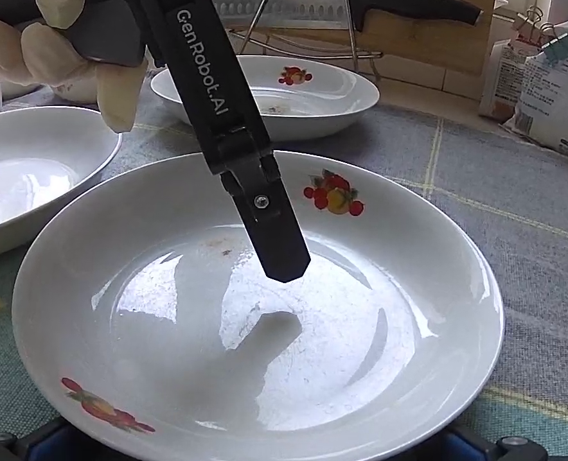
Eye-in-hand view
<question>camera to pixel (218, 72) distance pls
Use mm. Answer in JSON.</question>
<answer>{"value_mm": 135}</answer>
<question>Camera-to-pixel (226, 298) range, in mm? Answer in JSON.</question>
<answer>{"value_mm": 175}</answer>
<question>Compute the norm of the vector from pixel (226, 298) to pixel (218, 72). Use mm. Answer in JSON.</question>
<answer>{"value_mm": 82}</answer>
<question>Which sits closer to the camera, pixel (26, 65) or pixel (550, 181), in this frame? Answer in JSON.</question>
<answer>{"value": "pixel (26, 65)"}</answer>
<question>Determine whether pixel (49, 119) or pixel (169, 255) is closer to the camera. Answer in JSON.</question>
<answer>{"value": "pixel (169, 255)"}</answer>
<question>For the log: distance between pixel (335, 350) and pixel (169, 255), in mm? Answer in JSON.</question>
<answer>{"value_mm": 78}</answer>
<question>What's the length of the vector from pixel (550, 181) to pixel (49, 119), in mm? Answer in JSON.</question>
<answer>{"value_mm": 385}</answer>
